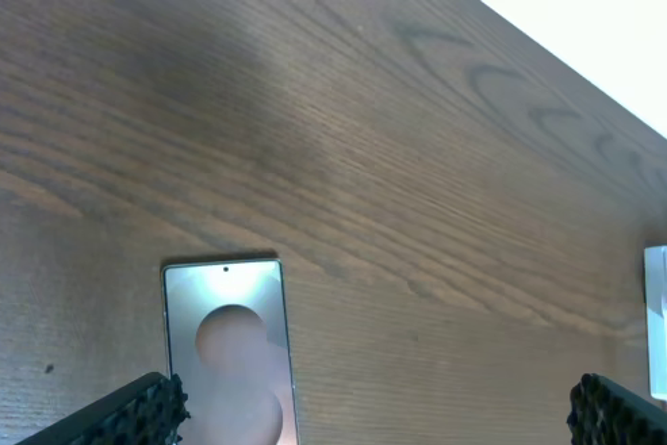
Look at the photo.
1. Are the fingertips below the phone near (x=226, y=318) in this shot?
yes
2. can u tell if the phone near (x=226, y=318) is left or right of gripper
left
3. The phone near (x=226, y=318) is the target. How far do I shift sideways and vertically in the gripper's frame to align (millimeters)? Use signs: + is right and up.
(-99, -98)
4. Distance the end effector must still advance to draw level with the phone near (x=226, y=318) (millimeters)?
165
